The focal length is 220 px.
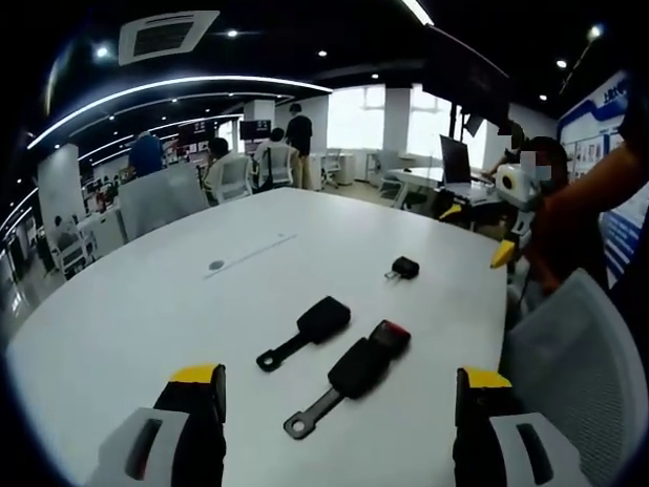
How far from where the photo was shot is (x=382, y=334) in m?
0.275

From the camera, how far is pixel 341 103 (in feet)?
15.510

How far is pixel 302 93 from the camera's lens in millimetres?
5138

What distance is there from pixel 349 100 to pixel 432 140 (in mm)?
2253

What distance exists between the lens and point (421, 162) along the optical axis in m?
3.869

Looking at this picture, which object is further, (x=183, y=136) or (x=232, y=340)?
(x=183, y=136)

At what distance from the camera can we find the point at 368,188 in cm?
438.4

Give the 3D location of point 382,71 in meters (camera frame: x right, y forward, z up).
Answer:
(1.186, 3.659, 3.799)

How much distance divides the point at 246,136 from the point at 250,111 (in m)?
2.443

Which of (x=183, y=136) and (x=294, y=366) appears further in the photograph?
(x=183, y=136)

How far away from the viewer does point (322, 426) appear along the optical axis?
0.180 metres

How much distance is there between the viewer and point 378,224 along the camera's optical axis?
27.38 inches

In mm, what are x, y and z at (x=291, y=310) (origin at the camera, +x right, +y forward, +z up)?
(-56, 354, -110)

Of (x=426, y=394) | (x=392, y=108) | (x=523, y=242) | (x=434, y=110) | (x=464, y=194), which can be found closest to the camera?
(x=426, y=394)

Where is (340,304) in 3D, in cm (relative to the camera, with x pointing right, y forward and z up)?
(2.4, 32.4, -9.2)

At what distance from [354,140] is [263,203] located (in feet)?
15.270

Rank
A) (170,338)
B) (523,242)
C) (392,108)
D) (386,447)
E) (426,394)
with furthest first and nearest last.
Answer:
(392,108) > (170,338) > (523,242) > (426,394) > (386,447)

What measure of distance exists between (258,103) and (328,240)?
630.5 centimetres

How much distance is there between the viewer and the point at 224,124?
5597 mm

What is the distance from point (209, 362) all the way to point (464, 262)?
57.7cm

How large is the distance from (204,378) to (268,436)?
17.4 cm

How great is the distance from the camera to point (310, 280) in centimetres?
42.8

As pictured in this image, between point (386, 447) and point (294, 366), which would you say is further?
point (294, 366)
